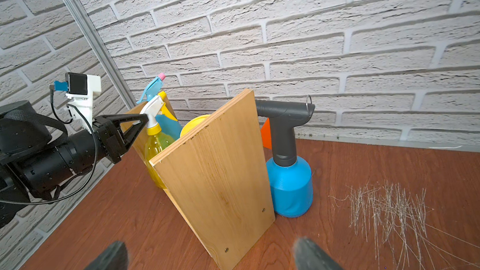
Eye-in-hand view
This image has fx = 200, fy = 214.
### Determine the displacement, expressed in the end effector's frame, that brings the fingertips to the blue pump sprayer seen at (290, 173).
In the end effector's own frame, reaching the blue pump sprayer seen at (290, 173) takes a move of 14.1 cm to the right, 12.8 cm down and 23.9 cm forward.

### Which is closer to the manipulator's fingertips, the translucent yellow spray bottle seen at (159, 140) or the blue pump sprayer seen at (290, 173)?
The blue pump sprayer is the nearer one.

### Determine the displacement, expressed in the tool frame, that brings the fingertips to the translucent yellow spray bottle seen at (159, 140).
It's 12.0 cm to the left, 10.7 cm down and 32.2 cm forward.

